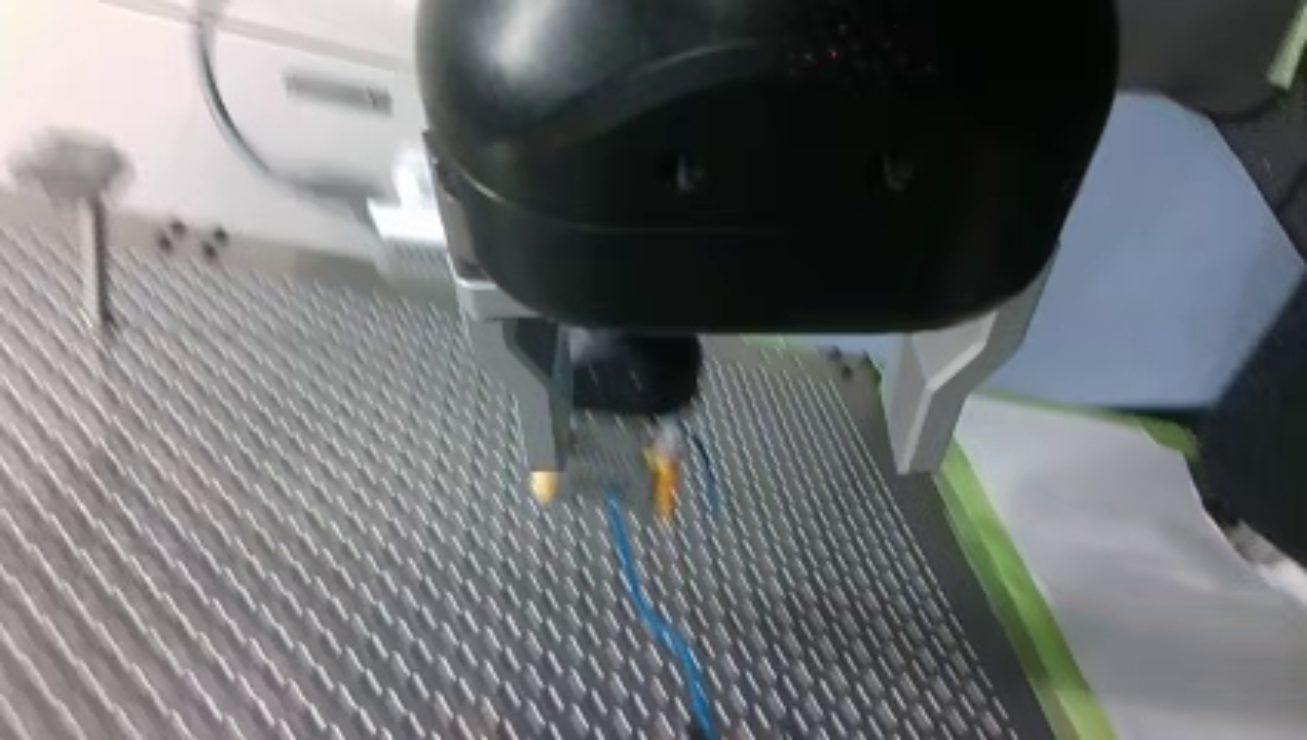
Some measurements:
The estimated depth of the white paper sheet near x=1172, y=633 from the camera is 60.7 cm.
